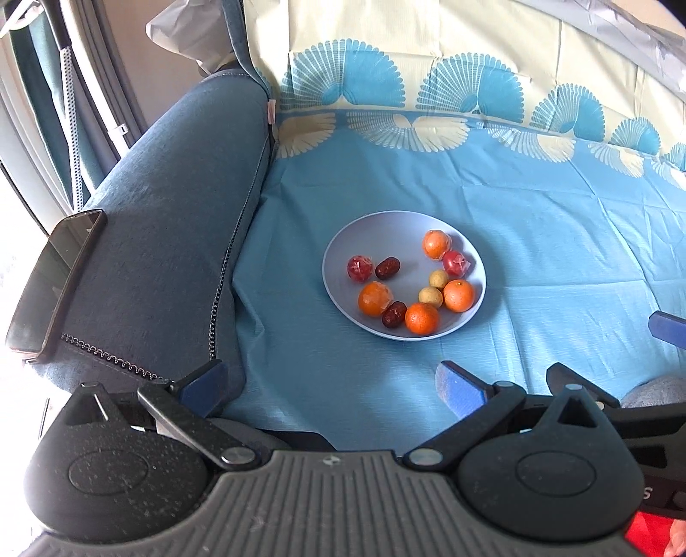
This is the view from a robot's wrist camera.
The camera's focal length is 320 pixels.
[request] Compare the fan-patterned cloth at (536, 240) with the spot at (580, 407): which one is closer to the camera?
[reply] the spot at (580, 407)
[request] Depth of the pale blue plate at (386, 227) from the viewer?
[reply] 17 in
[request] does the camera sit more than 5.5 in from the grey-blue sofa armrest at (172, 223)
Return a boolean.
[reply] true
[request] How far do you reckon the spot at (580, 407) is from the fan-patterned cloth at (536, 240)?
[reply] 17 in
